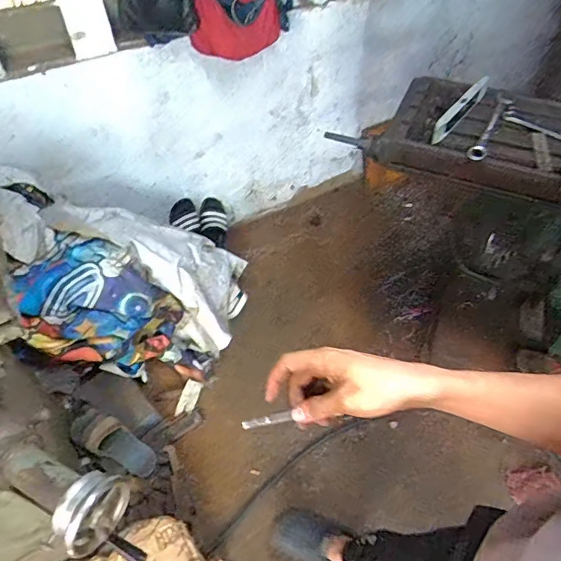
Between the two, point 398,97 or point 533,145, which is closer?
point 533,145

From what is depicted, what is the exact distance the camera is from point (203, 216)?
6.420ft

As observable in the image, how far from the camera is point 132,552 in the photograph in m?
0.829

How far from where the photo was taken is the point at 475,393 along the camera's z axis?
0.435 metres

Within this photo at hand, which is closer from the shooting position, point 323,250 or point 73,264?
point 73,264

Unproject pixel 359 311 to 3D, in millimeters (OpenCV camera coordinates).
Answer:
(303, 120, 1854)

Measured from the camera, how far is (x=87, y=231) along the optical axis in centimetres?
134.9

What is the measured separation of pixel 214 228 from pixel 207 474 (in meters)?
0.983

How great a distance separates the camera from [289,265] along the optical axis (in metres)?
1.945

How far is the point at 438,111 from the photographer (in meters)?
1.111

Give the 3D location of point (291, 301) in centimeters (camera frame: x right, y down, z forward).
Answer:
(4.5, 8.1, 189.8)

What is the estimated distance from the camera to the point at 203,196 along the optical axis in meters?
1.908

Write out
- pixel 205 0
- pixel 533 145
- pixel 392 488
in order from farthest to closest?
pixel 392 488, pixel 205 0, pixel 533 145

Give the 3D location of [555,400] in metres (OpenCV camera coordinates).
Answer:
(0.250, 0.109, 0.437)

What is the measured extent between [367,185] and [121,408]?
1.558 meters

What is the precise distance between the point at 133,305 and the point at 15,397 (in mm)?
392

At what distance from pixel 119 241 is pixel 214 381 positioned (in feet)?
1.995

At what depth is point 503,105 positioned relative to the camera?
104.2cm

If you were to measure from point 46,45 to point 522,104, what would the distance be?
4.054 ft

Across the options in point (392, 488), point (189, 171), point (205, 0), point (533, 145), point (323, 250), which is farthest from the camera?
point (323, 250)

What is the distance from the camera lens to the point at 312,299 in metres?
1.898

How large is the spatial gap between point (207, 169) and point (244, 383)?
2.681 ft

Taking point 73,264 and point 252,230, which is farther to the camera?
point 252,230
